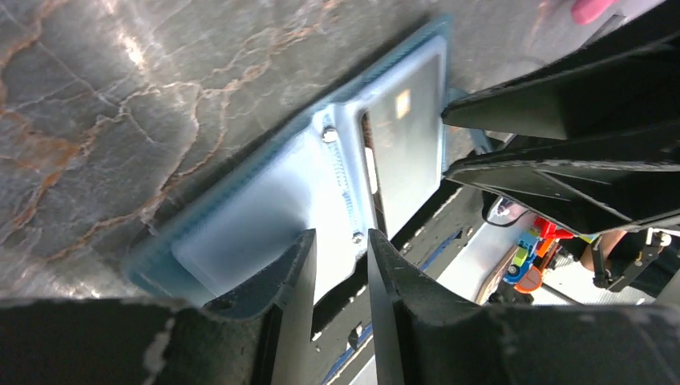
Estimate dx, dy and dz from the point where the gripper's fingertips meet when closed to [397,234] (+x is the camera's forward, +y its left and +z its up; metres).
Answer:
(0.102, -0.039, -0.011)

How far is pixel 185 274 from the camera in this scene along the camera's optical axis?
0.113m

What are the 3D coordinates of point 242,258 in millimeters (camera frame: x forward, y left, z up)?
(126, 38, -23)

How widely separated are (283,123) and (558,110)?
5.03 inches

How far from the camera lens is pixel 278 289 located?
83 millimetres

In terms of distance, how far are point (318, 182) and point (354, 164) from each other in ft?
0.058

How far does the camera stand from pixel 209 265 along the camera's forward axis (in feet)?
0.383

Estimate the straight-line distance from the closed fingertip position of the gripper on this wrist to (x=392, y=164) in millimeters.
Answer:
43

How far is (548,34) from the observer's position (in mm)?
283

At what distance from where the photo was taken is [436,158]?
0.197 meters

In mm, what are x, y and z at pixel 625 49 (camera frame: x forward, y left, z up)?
(134, -108, 56)

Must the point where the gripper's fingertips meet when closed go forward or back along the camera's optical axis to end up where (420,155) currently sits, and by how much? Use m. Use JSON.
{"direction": "forward", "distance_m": 0.032}

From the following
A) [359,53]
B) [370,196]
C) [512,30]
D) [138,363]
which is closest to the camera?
[138,363]

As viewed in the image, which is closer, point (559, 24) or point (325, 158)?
point (325, 158)

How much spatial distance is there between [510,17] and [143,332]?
252mm

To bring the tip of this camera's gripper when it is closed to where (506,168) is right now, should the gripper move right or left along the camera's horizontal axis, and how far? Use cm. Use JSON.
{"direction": "right", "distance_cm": 7.1}

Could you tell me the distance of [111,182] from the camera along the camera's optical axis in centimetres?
8.6

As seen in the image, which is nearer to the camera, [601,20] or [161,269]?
[161,269]

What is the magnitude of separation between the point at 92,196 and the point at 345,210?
0.097m

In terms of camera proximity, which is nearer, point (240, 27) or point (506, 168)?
point (240, 27)

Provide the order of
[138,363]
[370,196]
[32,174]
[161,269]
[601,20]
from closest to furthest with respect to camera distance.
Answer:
[138,363]
[32,174]
[161,269]
[370,196]
[601,20]

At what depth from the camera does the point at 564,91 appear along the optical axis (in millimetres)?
149

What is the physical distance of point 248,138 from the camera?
0.364 feet

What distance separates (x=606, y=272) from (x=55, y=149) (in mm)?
1573

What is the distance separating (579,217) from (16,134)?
208 millimetres

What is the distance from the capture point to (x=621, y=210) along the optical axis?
15.1 cm

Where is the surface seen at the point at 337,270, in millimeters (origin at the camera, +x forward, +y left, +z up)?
(181, 4, -40)
